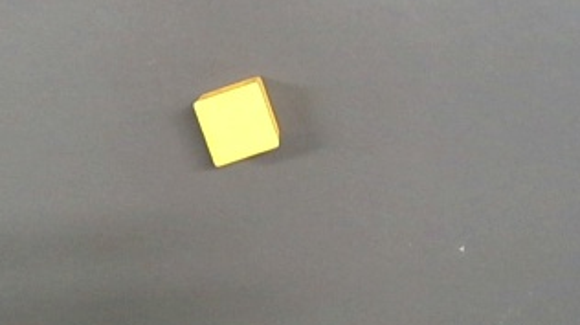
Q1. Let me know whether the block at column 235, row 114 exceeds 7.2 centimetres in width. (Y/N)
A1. N

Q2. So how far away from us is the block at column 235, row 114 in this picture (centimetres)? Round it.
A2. 51 centimetres

